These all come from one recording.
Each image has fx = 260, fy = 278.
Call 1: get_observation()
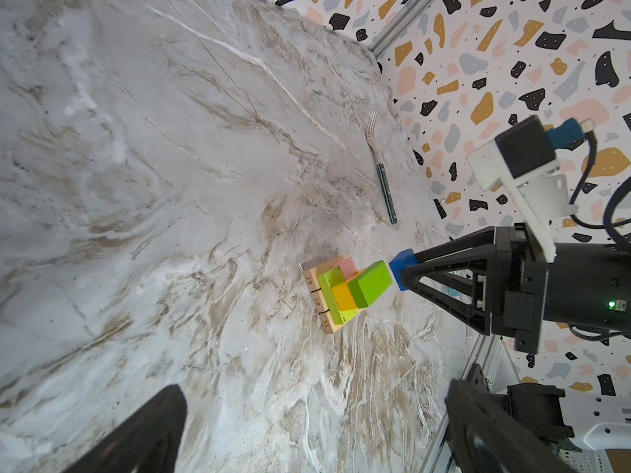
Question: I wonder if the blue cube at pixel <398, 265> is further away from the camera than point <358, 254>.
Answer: no

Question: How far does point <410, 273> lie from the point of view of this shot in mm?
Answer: around 244 mm

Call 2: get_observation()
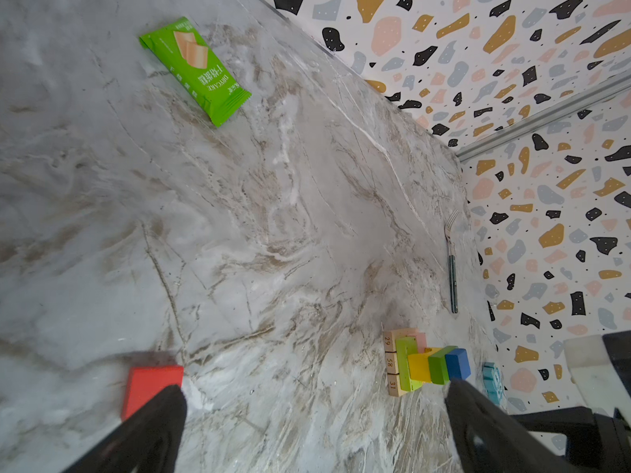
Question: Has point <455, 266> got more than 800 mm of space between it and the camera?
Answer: no

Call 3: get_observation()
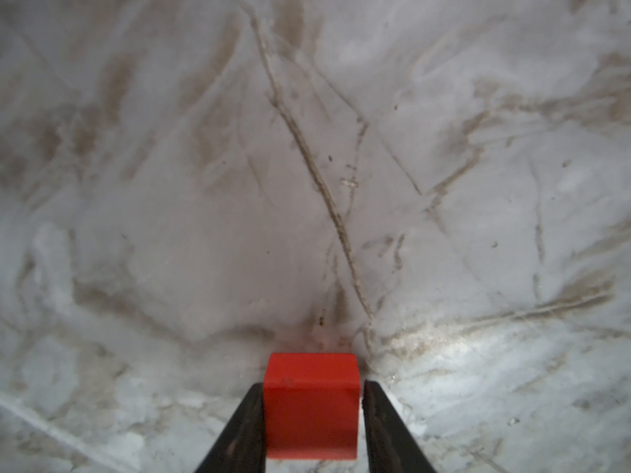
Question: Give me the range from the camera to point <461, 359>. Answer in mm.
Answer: around 95 mm

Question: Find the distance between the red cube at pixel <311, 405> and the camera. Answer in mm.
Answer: around 81 mm

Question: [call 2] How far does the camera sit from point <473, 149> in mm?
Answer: around 791 mm

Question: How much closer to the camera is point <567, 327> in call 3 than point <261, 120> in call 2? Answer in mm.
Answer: 213 mm

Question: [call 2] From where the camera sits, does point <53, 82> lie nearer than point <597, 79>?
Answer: yes

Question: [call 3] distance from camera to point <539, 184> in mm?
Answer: around 82 mm

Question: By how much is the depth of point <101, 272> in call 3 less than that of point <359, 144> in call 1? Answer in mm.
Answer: 426 mm

